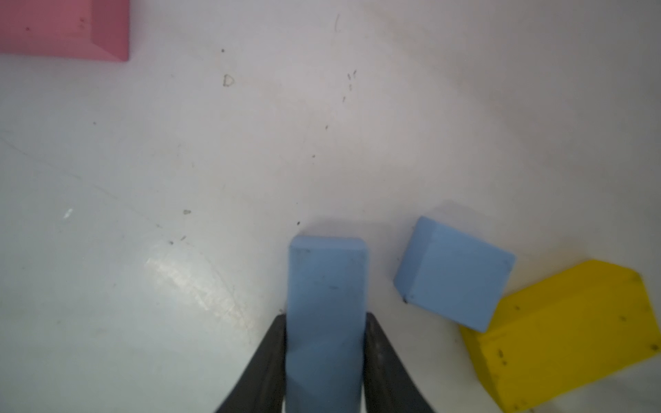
Which side of the yellow block @ (575,327), left or right from the camera's view, is nearer to the long pink block @ (81,29) for a hand to reach in?
(A) left
(B) right

(A) left

For the slowest grab of the long pink block @ (81,29), should the gripper parked at the left or right edge of the picture be used?
(A) left
(B) right

(B) right

To extend this photo's scene beyond the gripper, continuing away from the yellow block @ (575,327), should I add canvas on the left or right edge?
(A) right
(B) left

(B) left

To drag a selection box from the center of the long pink block @ (81,29) to the center of the yellow block @ (575,327) in top-origin pixel coordinates, would the y displacement be negative or positive?
(A) negative
(B) positive

(B) positive

